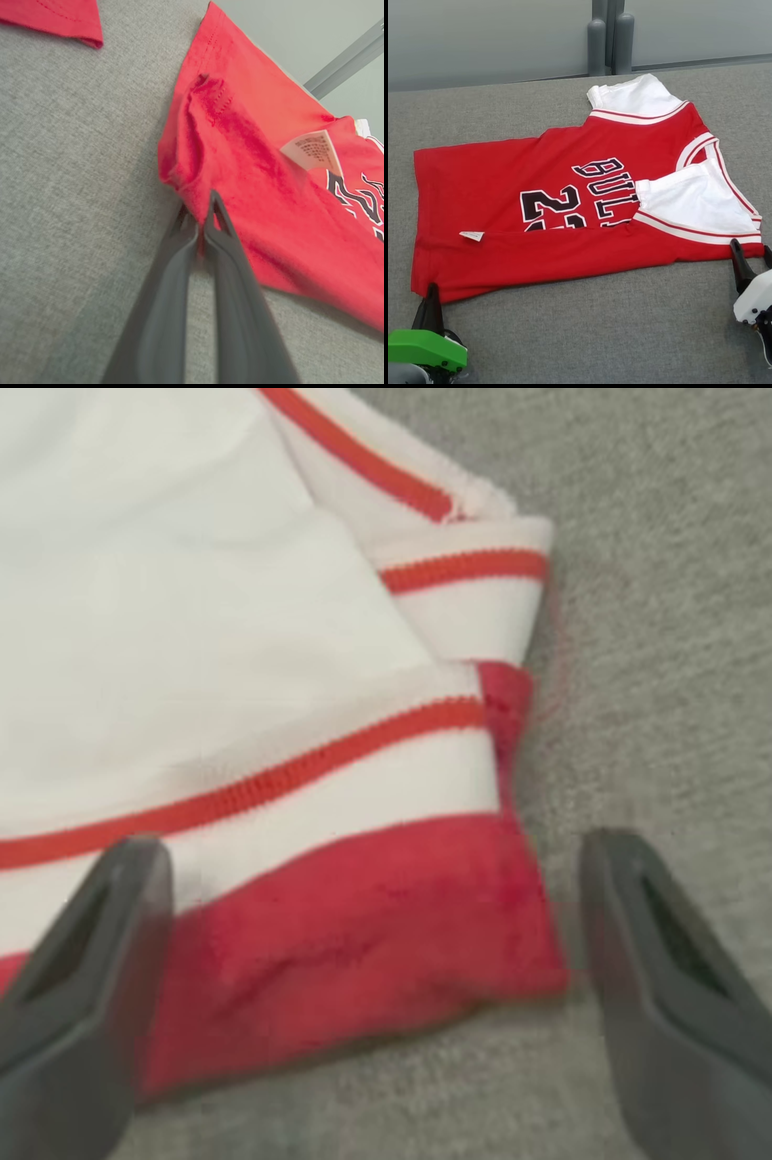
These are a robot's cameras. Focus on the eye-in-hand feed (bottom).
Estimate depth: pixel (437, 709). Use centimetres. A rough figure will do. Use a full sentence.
The z-distance from the camera to pixel (437, 709) is 11 centimetres.
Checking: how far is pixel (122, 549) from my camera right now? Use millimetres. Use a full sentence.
From where the picture was taken, pixel (122, 549) is about 142 millimetres away.
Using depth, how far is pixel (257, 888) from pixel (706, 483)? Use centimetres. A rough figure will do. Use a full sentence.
The distance separating pixel (257, 888) and pixel (706, 483) is roughly 7 centimetres.
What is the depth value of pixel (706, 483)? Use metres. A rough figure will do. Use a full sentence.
The depth of pixel (706, 483) is 0.13 metres.
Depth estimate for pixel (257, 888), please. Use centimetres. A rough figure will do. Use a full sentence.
The estimated depth of pixel (257, 888) from the camera is 11 centimetres.
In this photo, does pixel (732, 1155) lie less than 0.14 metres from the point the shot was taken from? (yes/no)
Yes.
